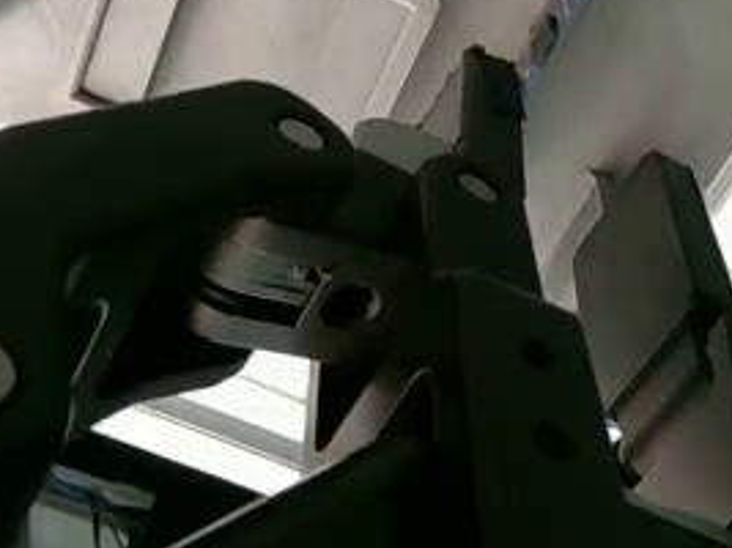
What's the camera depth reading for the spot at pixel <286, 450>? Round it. 30 centimeters
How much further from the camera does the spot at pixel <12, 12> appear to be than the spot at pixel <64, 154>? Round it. 14 centimeters
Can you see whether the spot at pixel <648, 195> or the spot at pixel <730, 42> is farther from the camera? The spot at pixel <730, 42>
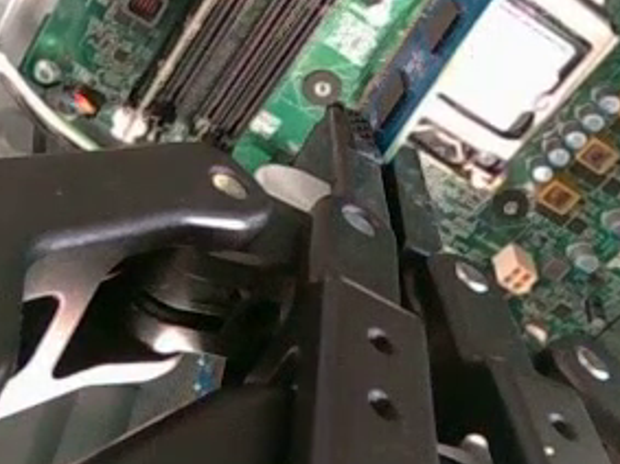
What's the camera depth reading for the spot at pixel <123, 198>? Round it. 11 centimeters
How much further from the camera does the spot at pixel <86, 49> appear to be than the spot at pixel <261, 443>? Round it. 18 centimeters
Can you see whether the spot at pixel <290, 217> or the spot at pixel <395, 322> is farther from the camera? The spot at pixel <290, 217>
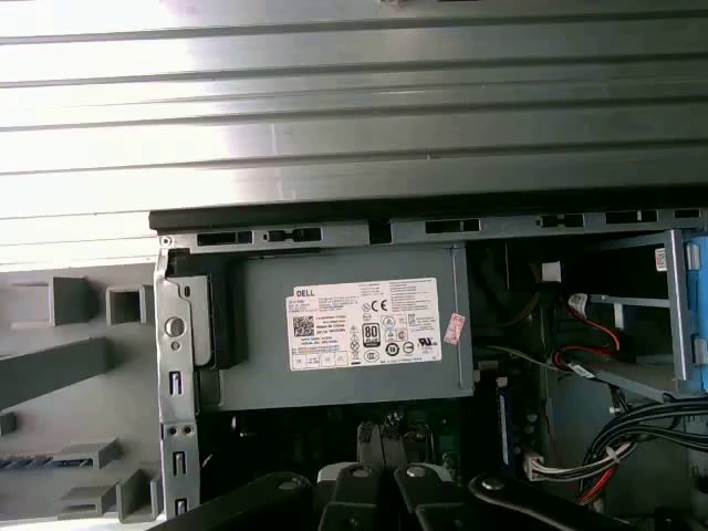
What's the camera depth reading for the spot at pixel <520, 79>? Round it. 39 centimeters
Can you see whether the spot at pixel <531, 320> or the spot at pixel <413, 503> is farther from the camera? The spot at pixel <531, 320>
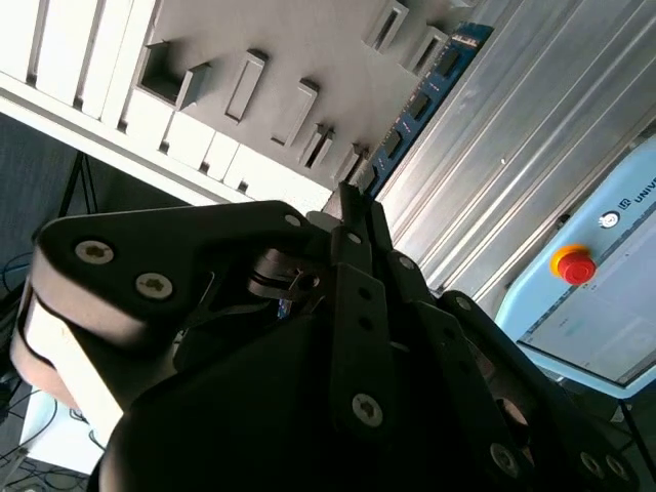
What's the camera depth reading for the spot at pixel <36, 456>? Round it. 182 centimeters
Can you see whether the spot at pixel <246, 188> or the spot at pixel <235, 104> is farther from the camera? The spot at pixel <246, 188>
